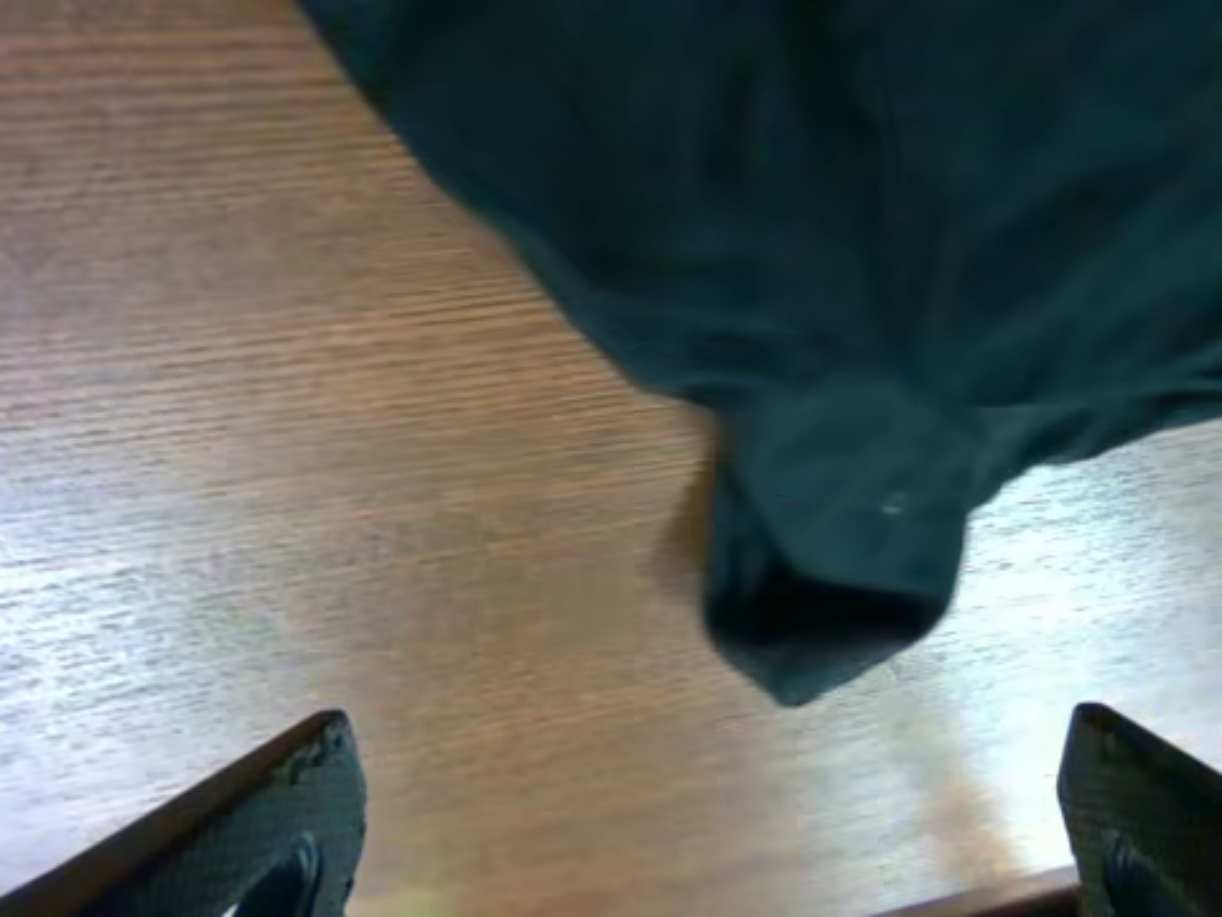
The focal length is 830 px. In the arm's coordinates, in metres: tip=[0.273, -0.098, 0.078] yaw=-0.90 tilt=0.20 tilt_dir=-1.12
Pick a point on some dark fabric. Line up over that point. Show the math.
Dark fabric: at (973, 233)
Going straight down, the gripper lands at: (628, 419)
Offset right in the picture: about 0.072 m
Offset up in the picture: about 0.036 m
Picture right, in the arm's axes = (cos(yaw), sin(yaw)) = (cos(-0.90), sin(-0.90)) = (0.622, -0.783)
Picture up, in the arm's axes = (-sin(yaw), cos(yaw)) = (0.783, 0.622)
Move = offset right * picture right + offset up * picture up = 0.072 * (0.622, -0.783) + 0.036 * (0.783, 0.622) = (0.073, -0.034) m
Goal = tip + move = (0.273, -0.098) + (0.073, -0.034) = (0.346, -0.132) m
Length of the move = sqrt(0.073^2 + (-0.034)^2) = 0.081 m
Lined up before moving (within 0.02 m)? 0.081 >= 0.02, so no
